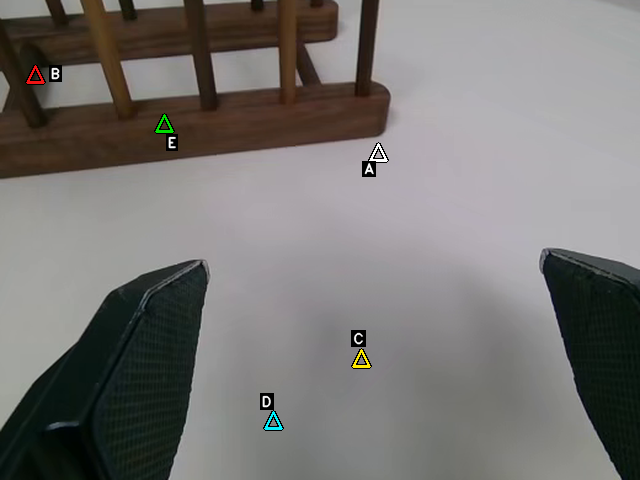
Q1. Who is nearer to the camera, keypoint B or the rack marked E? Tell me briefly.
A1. The rack marked E.

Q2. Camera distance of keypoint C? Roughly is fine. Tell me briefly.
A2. Approximately 15 centimeters.

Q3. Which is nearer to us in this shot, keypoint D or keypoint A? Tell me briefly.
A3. I'd say keypoint D.

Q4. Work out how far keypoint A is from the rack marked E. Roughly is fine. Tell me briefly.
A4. roughly 10 centimeters

